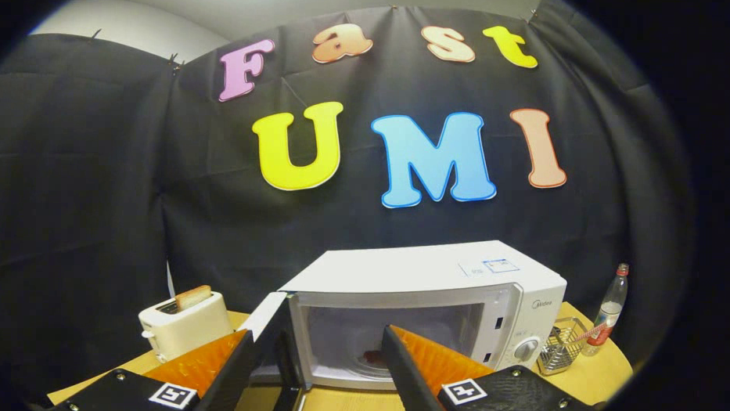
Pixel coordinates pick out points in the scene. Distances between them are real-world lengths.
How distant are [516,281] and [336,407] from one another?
1.098ft

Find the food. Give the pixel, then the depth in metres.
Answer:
(372, 357), 0.375 metres

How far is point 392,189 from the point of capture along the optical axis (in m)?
0.708

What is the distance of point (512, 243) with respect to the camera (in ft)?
2.105

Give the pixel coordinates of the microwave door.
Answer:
(267, 378)

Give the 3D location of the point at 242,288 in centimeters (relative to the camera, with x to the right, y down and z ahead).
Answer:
(-39.0, 30.6, 72.0)

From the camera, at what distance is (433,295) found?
0.870ft

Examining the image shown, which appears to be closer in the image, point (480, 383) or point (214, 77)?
point (480, 383)

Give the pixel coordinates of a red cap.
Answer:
(623, 271)

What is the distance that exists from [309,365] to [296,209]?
0.513 metres

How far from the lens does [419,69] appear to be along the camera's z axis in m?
0.720

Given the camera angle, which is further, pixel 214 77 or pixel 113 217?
pixel 214 77

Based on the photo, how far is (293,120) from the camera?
76.2 centimetres

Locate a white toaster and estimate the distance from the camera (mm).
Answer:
(185, 322), 354 mm

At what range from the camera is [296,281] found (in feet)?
1.083

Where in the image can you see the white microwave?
[429, 308]

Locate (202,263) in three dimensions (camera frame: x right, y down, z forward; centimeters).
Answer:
(-55.4, 22.1, 73.1)

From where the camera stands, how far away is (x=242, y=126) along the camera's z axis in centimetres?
78.0

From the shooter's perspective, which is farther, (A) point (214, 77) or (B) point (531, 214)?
(A) point (214, 77)

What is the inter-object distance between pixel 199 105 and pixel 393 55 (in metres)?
0.759

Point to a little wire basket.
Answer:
(563, 344)

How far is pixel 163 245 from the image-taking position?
0.728m

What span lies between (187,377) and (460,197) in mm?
712
